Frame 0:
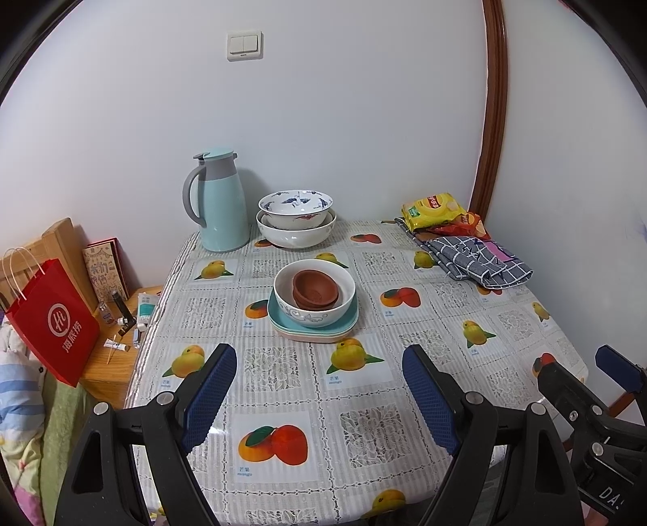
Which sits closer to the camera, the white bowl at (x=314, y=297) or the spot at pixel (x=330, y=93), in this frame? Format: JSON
{"estimate": "white bowl at (x=314, y=297)"}

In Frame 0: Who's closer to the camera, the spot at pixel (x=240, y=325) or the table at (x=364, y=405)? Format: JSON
{"estimate": "table at (x=364, y=405)"}

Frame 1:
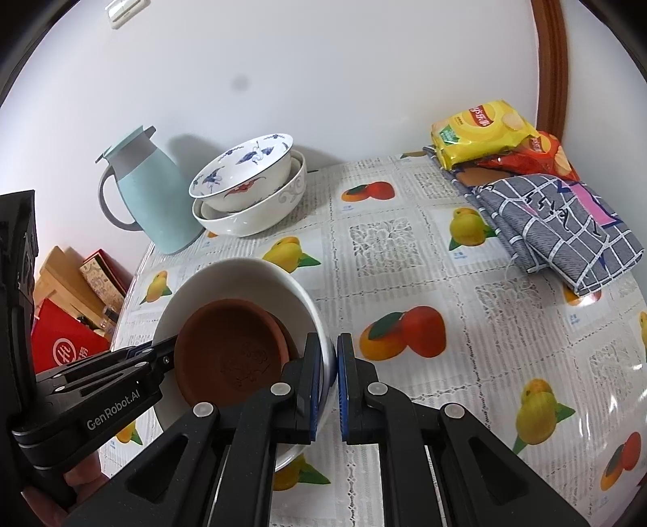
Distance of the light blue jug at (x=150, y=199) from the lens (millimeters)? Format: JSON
{"estimate_mm": 322}

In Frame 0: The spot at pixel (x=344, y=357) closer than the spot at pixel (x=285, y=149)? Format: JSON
{"estimate": true}

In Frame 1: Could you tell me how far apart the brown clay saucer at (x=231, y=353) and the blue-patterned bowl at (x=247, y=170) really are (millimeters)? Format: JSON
{"estimate_mm": 372}

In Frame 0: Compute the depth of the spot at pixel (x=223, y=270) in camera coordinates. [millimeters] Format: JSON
{"estimate_mm": 513}

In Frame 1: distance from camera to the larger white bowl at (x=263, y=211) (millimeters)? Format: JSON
{"estimate_mm": 307}

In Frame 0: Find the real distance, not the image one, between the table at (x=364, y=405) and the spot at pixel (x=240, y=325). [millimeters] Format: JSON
{"estimate_mm": 233}

